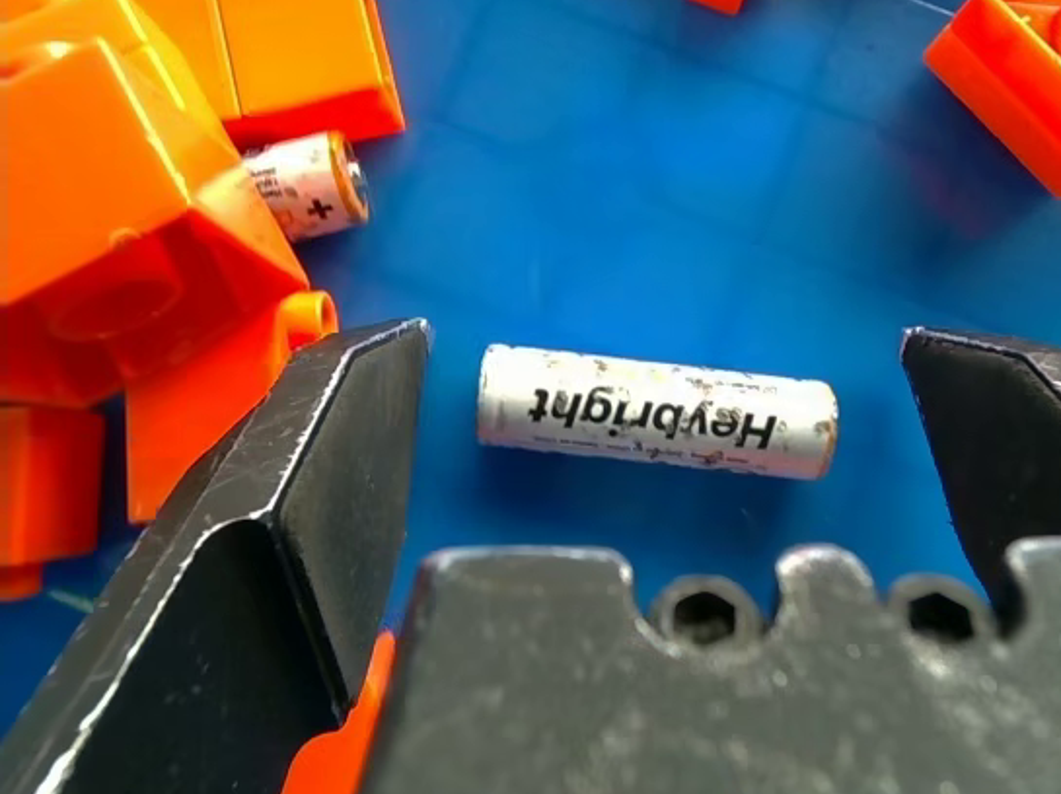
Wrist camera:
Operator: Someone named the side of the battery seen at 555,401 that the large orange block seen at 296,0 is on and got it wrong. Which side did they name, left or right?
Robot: right
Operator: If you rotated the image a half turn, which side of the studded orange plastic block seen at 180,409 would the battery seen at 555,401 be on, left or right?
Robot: left
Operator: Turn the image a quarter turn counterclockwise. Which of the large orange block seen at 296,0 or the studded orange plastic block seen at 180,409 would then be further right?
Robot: the studded orange plastic block
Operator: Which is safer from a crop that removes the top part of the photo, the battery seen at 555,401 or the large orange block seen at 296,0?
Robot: the battery
